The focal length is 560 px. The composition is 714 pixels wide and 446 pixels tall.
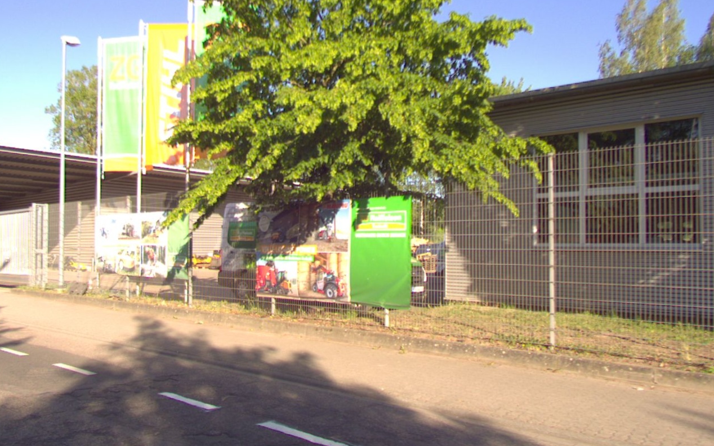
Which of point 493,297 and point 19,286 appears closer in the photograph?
point 493,297

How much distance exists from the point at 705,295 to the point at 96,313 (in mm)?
12515

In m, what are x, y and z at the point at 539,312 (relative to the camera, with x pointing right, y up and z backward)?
(3.76, -1.82, -12.14)

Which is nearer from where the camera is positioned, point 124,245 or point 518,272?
point 518,272

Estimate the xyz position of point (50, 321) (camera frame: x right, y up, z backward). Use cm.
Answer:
(-680, -213, -1185)

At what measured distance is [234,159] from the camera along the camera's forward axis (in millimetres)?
10486

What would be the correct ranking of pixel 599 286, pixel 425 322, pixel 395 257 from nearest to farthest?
pixel 395 257, pixel 425 322, pixel 599 286

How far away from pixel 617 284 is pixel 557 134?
3.11 meters

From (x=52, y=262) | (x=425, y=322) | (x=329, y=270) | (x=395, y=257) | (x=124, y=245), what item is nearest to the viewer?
(x=395, y=257)

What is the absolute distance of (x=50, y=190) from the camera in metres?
34.2

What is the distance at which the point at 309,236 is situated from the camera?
9.80 m

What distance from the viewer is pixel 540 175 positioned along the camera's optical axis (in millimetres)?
10194

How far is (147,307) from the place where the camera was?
1254cm

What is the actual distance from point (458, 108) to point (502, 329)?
3.58 meters

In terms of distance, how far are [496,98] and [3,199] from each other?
4067 centimetres

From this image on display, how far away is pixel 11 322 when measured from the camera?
39.2 feet

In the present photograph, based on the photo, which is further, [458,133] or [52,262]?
[52,262]

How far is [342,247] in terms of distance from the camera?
30.9 feet

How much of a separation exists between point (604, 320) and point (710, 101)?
4139 millimetres

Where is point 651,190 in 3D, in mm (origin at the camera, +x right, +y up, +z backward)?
(5421, 588, -11029)

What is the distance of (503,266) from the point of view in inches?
490

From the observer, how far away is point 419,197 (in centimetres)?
1030

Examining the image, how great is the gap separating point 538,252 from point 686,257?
2.54 m
